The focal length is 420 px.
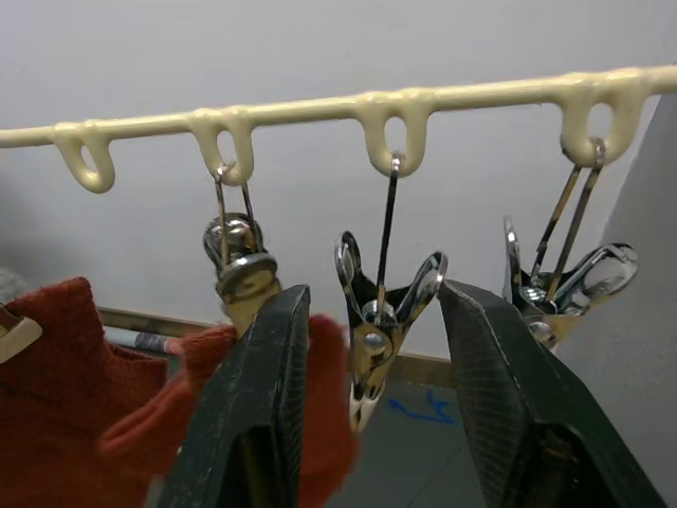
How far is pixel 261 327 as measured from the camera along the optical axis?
7.9 centimetres

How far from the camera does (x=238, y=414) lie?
0.062 m

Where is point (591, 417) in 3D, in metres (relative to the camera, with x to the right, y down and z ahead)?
(0.039, 0.025, 0.061)

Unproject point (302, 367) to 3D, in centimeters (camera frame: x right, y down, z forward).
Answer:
(-0.7, 2.4, 8.3)

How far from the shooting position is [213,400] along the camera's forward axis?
65mm

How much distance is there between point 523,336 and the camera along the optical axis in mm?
73

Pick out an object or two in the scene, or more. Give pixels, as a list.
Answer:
- bare metal clip (380, 311)

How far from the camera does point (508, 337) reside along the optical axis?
73 millimetres

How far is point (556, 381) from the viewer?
0.065 m

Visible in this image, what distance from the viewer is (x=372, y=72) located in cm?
71.2

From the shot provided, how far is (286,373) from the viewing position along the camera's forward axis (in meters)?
0.070
